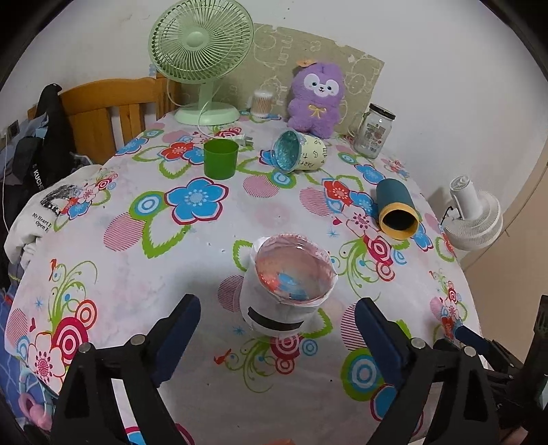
What's the as-the-crow-flies distance from the point at (261, 139) to the point at (366, 201)?
(A) 128 millimetres (B) 32 millimetres (C) 64 millimetres (D) 255 millimetres
(D) 255 millimetres
Tell me the distance from the viewpoint to the point at (283, 328).
(A) 106 millimetres (B) 152 millimetres
(B) 152 millimetres
Which one is closer up, the point at (366, 201) or the point at (261, 139)?
(A) the point at (261, 139) (B) the point at (366, 201)
(B) the point at (366, 201)
If I drew a straight line from the point at (438, 195) to the point at (283, 328), how long would it be?
(A) 381 millimetres (B) 601 millimetres (C) 241 millimetres (D) 949 millimetres
(D) 949 millimetres
